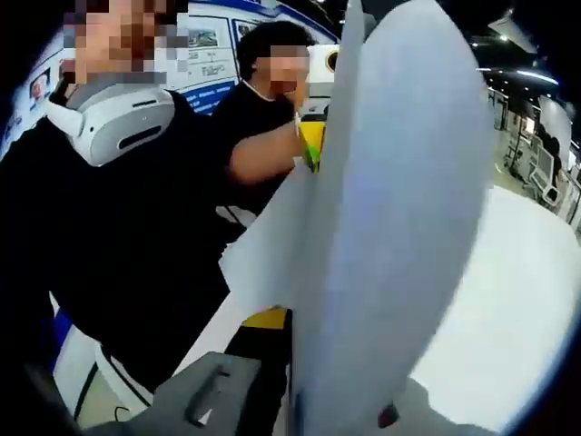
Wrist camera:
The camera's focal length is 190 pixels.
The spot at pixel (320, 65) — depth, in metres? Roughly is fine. 0.15
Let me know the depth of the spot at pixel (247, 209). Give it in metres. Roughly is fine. 0.53
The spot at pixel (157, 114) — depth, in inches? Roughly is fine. 8
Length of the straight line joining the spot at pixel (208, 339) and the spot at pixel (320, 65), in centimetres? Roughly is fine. 33
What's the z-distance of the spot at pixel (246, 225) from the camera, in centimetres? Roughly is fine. 49
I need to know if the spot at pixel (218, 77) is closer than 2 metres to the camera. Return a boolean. true
